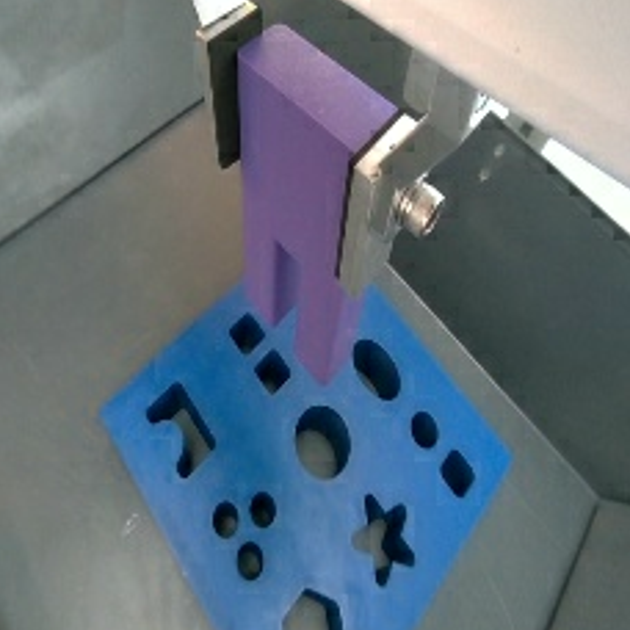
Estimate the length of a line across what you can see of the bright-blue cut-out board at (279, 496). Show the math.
True size ≈ 22.9 cm
Edges: (187, 573), (438, 366)
Size in pixels = √((438 - 187)² + (573 - 366)²) = 325 px
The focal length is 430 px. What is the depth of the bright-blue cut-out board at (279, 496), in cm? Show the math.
Depth = focal length · true size / size in pixels = 430 · 22.9 / 325 = 30.3 cm
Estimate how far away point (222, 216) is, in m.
0.462
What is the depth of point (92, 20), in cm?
45.0
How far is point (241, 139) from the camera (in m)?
0.155
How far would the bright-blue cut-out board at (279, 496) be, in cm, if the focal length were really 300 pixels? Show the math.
Depth = focal length · true size / size in pixels = 300 · 22.9 / 325 = 21.1 cm
